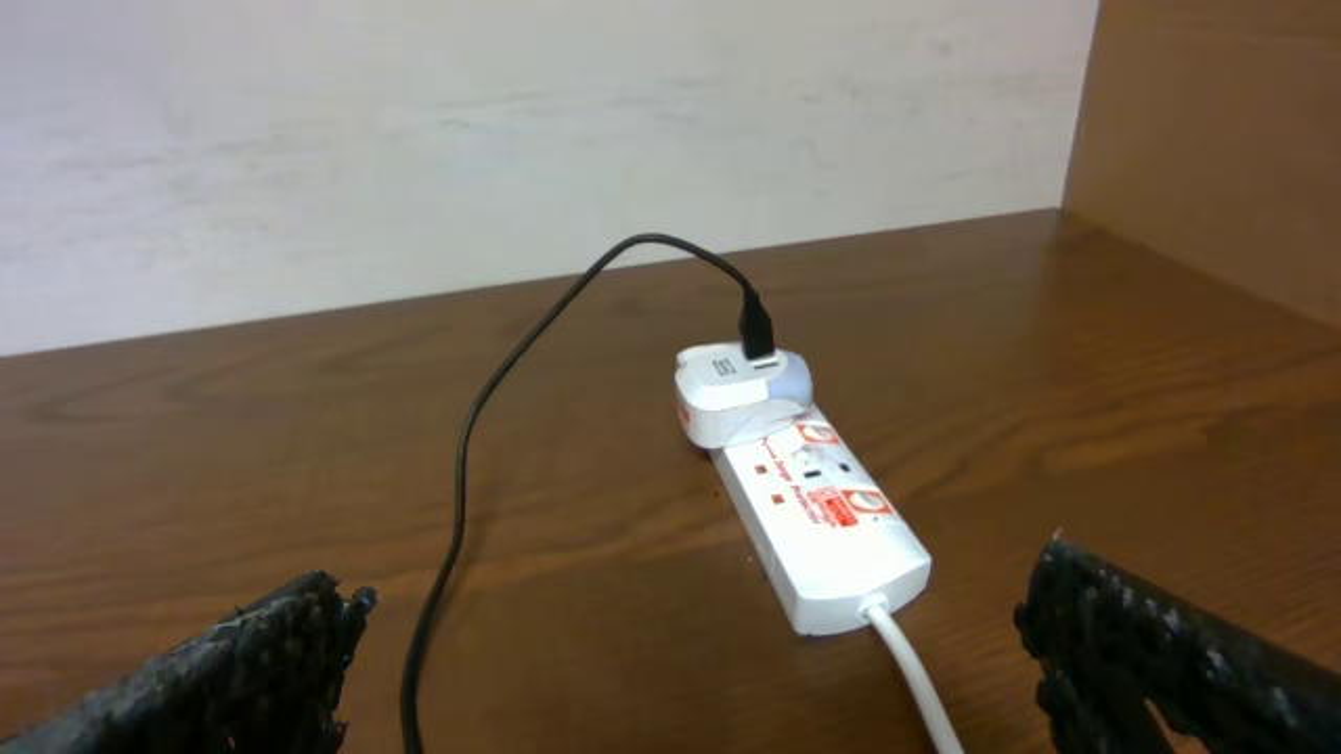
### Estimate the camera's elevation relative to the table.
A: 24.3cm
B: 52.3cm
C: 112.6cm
A

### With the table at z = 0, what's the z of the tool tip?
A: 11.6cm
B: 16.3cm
B

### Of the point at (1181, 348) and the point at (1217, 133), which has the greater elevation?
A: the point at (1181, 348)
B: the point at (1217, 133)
B

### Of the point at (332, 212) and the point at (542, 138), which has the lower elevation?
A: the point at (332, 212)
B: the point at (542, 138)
A

